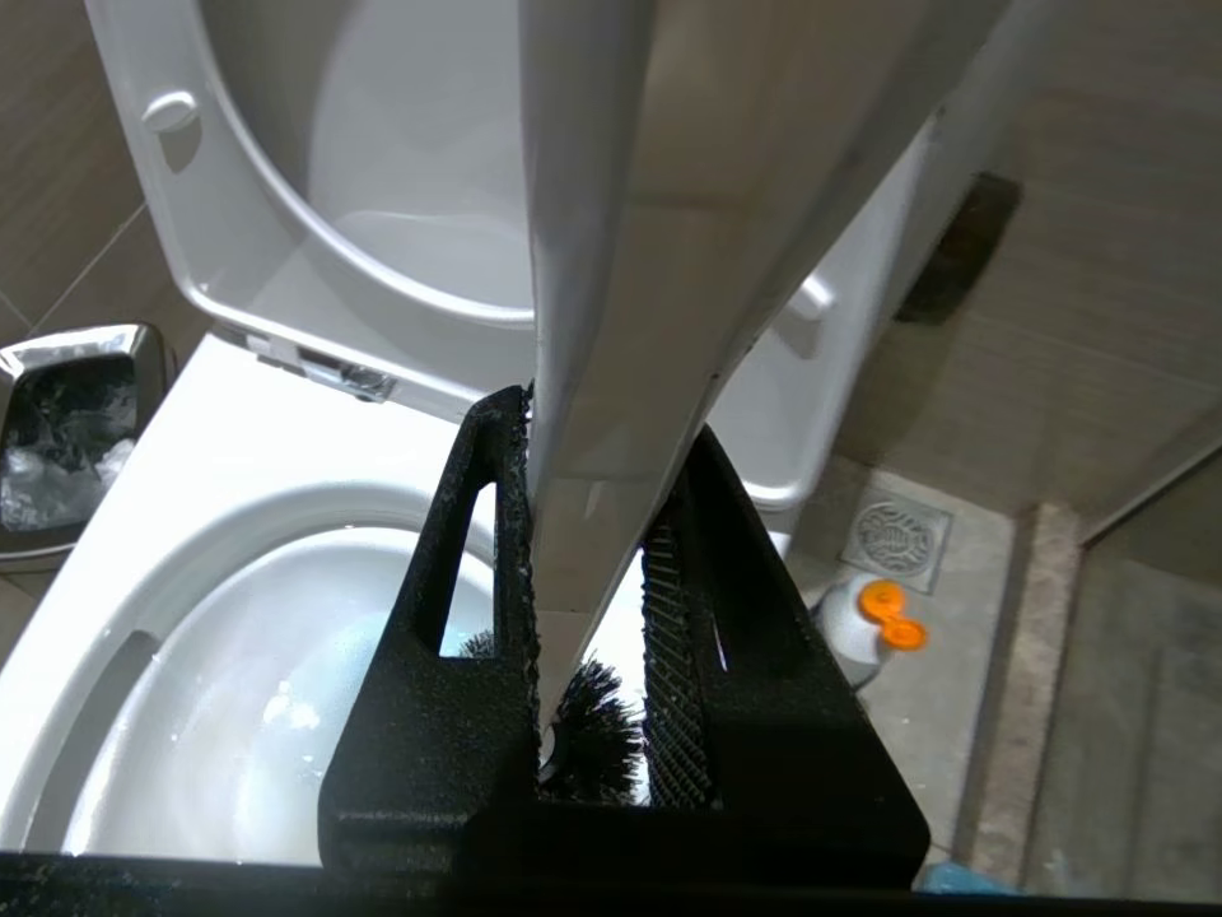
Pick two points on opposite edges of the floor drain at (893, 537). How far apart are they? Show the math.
Real span: about 9.4 cm
Edges: (853, 523), (941, 554)
Span in pixels = sqrt((941 - 853)^2 + (554 - 523)^2) = 93 px
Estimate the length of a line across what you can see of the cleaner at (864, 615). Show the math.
Real span: about 6.1 cm
Edges: (846, 583), (888, 657)
Span in pixels = sqrt((888 - 846)^2 + (657 - 583)^2) = 85 px
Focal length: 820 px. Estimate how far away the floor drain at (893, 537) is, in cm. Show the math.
Depth = focal length * real span / span in pixels = 820 * 9.4 / 93 = 82.9 cm
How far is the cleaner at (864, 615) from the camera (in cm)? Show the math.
Depth = focal length * real span / span in pixels = 820 * 6.1 / 85 = 58.8 cm
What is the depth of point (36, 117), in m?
0.71
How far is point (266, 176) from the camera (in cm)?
39.5
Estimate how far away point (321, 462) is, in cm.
51.2
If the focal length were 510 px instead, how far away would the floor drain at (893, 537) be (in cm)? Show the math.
Depth = focal length * real span / span in pixels = 510 * 9.4 / 93 = 51.5 cm
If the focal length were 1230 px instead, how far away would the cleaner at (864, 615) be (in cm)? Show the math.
Depth = focal length * real span / span in pixels = 1230 * 6.1 / 85 = 88.3 cm
